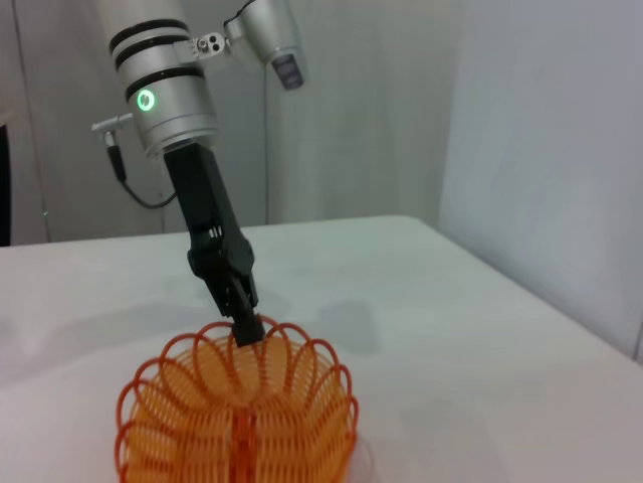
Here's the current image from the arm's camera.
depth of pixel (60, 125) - 176 cm.
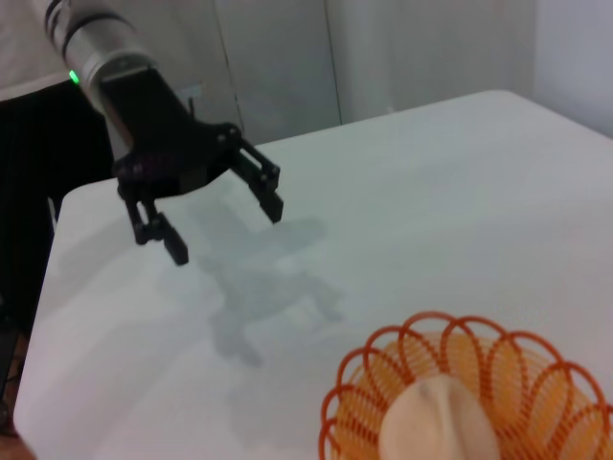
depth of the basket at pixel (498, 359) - 35 cm.
